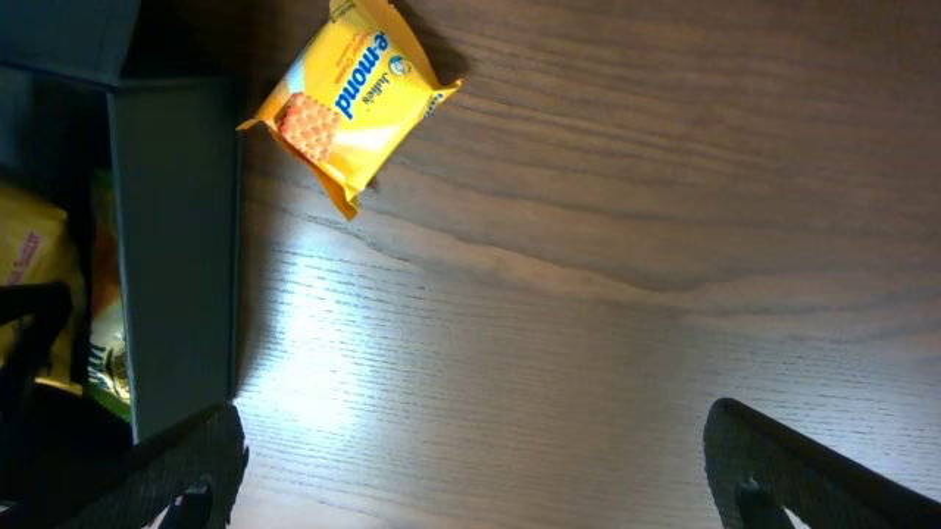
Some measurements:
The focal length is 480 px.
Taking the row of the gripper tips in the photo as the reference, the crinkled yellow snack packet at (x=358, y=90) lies above it.
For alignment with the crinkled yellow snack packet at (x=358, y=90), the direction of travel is left.
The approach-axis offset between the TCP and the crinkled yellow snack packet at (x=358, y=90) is 0.123 meters.
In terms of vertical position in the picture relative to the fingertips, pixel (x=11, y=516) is further down.
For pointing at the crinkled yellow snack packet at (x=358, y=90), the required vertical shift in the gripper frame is up.
